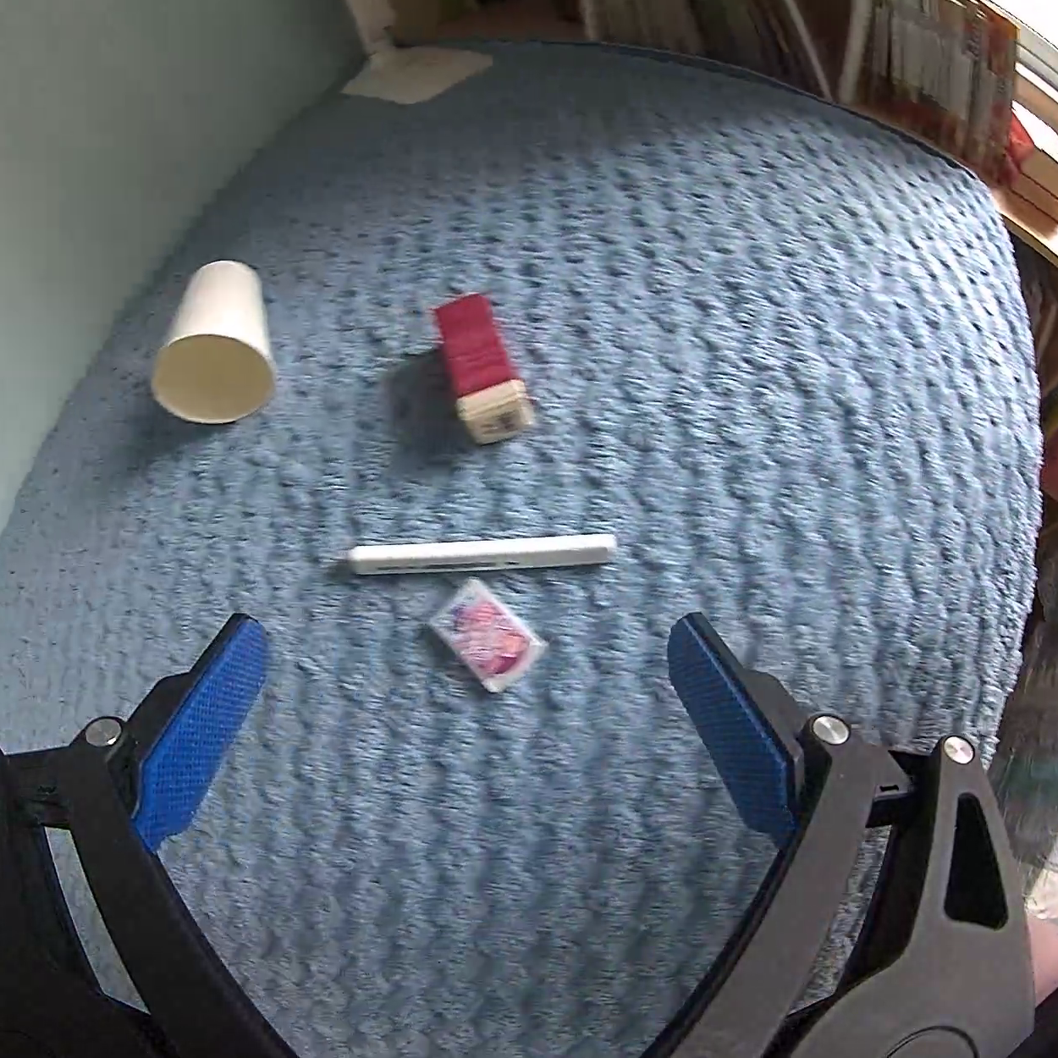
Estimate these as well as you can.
the small pink packet size along longest axis ... 4.5 cm
true width of the small pink packet ... 3.0 cm
the paper cup observed depth ... 25.5 cm
depth at the small pink packet ... 21.7 cm
